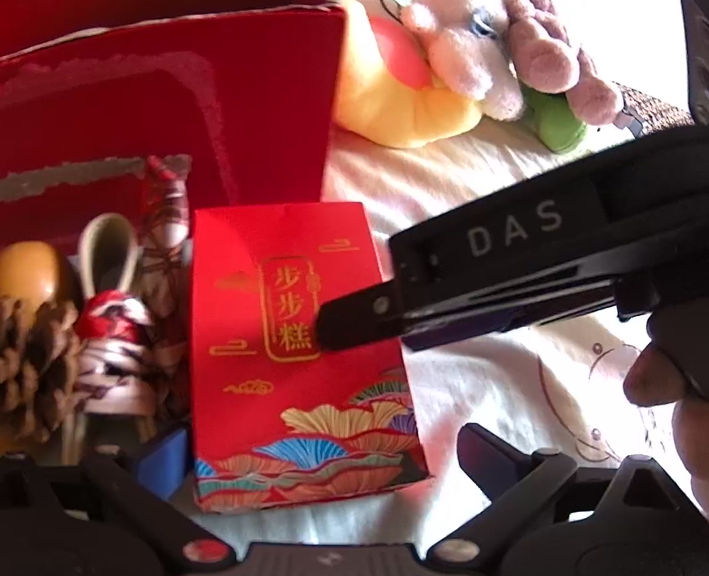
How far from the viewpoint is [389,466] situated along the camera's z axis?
0.401 feet

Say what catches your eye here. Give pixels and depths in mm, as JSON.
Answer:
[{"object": "red gift box", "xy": [292, 343], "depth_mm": 133}, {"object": "bedsheet", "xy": [481, 389], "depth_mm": 188}, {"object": "big red open carton", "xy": [149, 131], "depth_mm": 135}]

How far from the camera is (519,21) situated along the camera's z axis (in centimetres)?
24.4

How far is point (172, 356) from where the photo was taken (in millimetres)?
128

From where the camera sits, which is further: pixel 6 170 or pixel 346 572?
pixel 6 170

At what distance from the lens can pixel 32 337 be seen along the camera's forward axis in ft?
0.338

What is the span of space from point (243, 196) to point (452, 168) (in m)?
0.161

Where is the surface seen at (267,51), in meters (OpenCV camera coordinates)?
(-0.027, -0.079, 0.124)

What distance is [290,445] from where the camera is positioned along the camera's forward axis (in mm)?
120

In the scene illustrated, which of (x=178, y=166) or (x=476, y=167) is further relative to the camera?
(x=476, y=167)

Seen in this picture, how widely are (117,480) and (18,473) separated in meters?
0.025

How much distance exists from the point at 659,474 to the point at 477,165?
0.834 feet

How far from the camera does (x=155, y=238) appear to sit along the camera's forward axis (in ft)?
0.456

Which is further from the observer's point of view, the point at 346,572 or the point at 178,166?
the point at 178,166

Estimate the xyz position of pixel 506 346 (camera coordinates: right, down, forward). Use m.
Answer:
(0.076, 0.028, 0.201)

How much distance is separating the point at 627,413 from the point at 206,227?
8.91 inches

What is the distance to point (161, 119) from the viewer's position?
13.2 centimetres

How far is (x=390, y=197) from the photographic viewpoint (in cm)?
25.5
